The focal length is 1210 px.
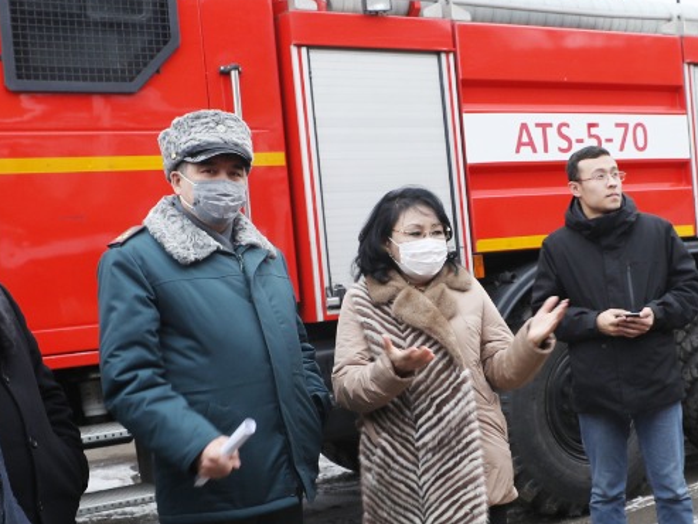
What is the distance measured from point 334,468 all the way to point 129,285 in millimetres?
5108

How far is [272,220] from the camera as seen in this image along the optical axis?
5.01 meters

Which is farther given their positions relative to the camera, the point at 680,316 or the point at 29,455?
the point at 680,316

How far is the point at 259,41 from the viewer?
5.02m

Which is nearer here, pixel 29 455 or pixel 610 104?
pixel 29 455

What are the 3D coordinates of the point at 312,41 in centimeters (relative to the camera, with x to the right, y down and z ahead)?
(-15, -91, 516)

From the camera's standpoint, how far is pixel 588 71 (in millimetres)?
6160

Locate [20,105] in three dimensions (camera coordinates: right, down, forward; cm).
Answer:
(-119, -56, 443)

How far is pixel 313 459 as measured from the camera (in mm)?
3249

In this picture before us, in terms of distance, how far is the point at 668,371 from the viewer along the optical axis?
4.42 m

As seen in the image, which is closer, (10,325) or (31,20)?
(10,325)

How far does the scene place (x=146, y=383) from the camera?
299 centimetres

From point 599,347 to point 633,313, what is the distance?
186mm

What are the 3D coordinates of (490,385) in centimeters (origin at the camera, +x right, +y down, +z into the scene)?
(42, 36, 355)

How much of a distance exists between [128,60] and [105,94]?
0.18 m

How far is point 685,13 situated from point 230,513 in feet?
15.3

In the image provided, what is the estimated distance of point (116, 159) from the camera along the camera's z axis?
15.1ft

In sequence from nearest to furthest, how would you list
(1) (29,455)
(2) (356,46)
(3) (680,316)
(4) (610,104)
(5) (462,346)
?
(1) (29,455), (5) (462,346), (3) (680,316), (2) (356,46), (4) (610,104)

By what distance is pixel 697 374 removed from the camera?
637 centimetres

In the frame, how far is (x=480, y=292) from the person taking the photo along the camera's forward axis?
3601 millimetres

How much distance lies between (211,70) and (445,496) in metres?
2.24

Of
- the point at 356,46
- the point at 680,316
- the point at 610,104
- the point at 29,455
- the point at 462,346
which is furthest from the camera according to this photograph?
the point at 610,104

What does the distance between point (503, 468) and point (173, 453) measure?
1.02 metres
